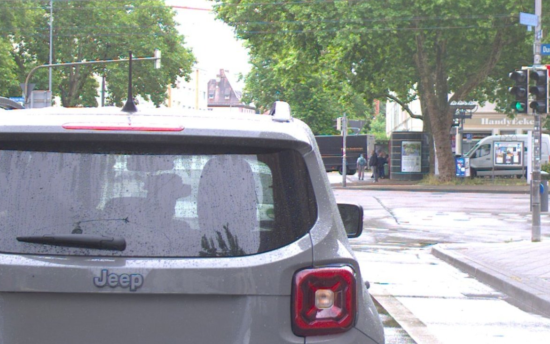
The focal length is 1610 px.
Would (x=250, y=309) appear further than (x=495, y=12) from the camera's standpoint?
No

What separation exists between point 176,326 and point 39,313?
1.39 ft

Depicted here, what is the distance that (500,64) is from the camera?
76383mm

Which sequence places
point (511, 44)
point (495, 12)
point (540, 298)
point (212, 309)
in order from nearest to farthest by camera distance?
point (212, 309) < point (540, 298) < point (495, 12) < point (511, 44)

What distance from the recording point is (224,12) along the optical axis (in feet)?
255

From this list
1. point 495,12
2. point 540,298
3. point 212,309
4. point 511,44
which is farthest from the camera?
point 511,44

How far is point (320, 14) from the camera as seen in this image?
71163 millimetres

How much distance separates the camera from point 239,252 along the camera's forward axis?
498 centimetres

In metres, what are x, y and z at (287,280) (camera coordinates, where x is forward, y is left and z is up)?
(5.05, -0.04, -0.34)

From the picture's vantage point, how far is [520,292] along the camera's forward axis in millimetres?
18445

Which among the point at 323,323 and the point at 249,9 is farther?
the point at 249,9

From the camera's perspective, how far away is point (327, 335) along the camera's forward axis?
5131 millimetres

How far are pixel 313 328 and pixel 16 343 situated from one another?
3.03 ft

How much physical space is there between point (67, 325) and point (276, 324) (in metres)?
0.65

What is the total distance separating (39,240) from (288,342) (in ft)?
2.70

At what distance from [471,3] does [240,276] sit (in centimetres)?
6665

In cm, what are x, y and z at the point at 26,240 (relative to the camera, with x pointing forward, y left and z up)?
(492, 76, -21)

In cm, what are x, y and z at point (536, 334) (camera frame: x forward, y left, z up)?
(1429, -232, -143)

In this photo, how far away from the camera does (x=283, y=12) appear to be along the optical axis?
73365 mm

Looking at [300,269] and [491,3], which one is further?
[491,3]

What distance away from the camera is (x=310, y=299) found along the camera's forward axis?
199 inches

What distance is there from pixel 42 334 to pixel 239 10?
71.0 m

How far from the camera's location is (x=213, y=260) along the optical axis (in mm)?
4974
